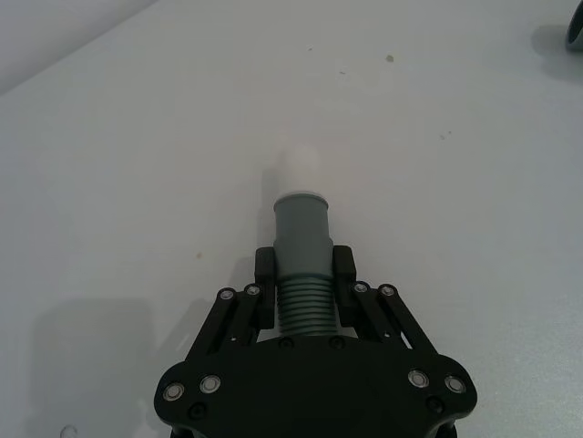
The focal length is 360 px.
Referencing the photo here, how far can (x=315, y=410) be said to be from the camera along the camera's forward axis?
8.7 centimetres

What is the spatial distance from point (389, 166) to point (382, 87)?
0.185 ft

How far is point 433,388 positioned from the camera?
3.68 inches

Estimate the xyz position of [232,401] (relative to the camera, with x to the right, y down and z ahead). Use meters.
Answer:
(-0.015, 0.046, 0.090)

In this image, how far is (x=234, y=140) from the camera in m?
0.211

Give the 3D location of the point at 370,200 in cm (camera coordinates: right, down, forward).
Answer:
(4.0, -1.0, 18.2)

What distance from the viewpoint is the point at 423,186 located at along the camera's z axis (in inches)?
7.27

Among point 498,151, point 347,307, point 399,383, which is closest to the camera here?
point 399,383

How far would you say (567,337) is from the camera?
0.495 feet

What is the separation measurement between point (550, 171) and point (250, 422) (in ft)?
0.631

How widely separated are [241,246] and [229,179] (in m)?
0.041

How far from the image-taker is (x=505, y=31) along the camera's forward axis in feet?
0.753

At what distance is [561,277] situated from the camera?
162mm

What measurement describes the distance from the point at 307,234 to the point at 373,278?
0.038m

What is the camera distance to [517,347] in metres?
0.149

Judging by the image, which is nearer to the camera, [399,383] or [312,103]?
[399,383]

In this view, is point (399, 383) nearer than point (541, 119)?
Yes

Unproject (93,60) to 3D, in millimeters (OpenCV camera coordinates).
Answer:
(-146, -119, 264)

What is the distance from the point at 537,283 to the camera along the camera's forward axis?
0.527 ft

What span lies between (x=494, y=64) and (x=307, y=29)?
0.121 m

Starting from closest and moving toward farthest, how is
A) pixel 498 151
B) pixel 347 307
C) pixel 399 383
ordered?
pixel 399 383 < pixel 347 307 < pixel 498 151

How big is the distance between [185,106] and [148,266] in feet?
0.348
